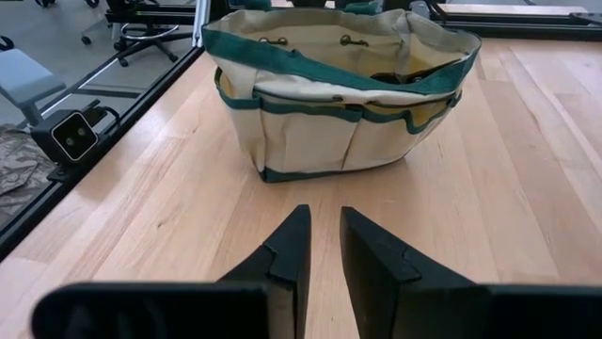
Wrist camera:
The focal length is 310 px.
Input: camera to point (185, 214) distance pls
Round it. Don't use digits.
Output: Thirty centimetres
Input: Assess if point (468, 187) is at a larger distance from the camera than point (419, 258).
Output: Yes
Input: Between point (185, 214) and point (419, 258), how far is it? Round it. Don't use digits.
Output: Twenty-seven centimetres
Input: Is point (355, 245) out past 15 centimetres from the camera?
Output: No
Input: How far is point (150, 75) from where the picture was taken? Round it. Don't use digits.
Output: Two hundred twenty-five centimetres
Input: how much behind point (356, 83) is point (54, 71)
Round it. Don't use digits.
Output: Two hundred eleven centimetres
Input: Let me check the distance from point (356, 83) to point (150, 75). Round it. Don't use digits.
Output: Two hundred forty-one centimetres
